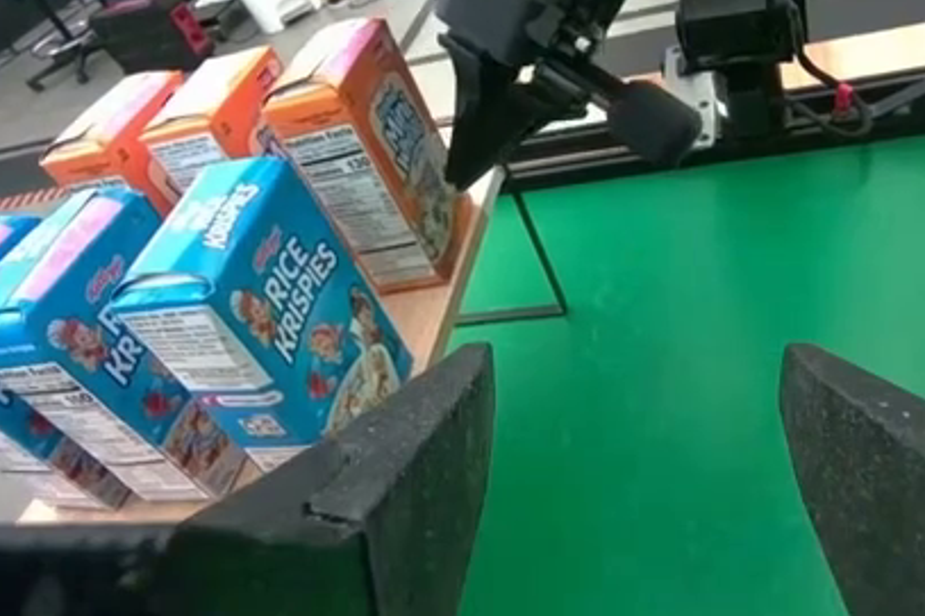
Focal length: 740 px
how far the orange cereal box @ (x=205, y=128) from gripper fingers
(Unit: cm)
Approximately 29.5 centimeters.
